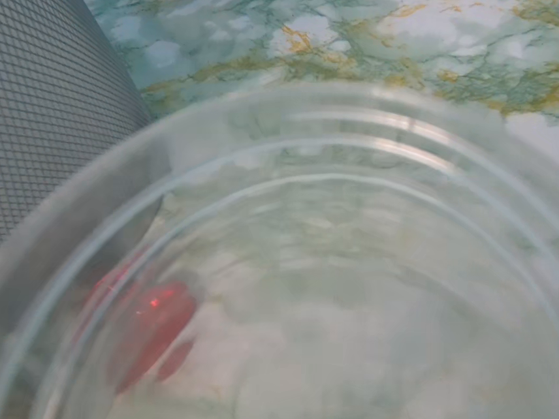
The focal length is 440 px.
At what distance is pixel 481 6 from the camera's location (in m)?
0.315

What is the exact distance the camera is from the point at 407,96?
0.281 meters

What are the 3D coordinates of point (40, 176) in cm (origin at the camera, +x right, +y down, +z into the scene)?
(-11.1, -1.4, 22.1)

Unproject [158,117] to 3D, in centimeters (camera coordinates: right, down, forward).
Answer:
(-8.6, -6.2, 33.6)

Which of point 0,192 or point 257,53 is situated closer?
point 0,192

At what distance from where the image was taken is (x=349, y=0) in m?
0.354

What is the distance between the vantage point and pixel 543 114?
0.255m

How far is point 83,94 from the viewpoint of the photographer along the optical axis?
0.226 m

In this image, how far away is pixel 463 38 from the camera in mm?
303

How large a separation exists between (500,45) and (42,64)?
10.63 inches

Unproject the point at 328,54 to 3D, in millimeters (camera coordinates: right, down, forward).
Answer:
(38, -105, 328)

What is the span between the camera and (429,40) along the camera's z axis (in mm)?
310

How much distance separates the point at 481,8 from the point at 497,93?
7.9 centimetres

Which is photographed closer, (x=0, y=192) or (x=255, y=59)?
(x=0, y=192)

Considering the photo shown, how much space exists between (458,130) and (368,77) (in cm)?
7.6

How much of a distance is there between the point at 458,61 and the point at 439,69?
0.046ft

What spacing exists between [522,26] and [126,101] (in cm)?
26.2

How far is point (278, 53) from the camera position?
13.47 inches

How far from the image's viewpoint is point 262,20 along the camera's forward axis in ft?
1.205

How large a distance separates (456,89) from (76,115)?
0.729ft
